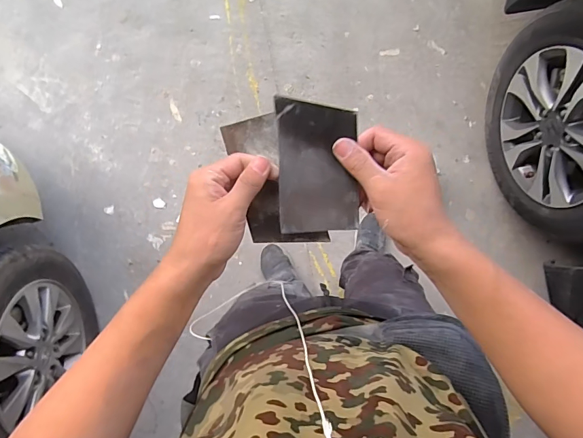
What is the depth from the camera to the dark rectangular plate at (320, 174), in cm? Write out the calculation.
Edge pixels: (313, 102), (319, 232)
Actual size parallel to the image plane ≈ 12.1 cm
Size in the image = √((319 − 313)² + (232 − 102)²) = 130 px
Focal length ≈ 400 px
Depth = focal length × actual size ÷ size in the image = 400 × 12.1 ÷ 130 = 37.2 cm
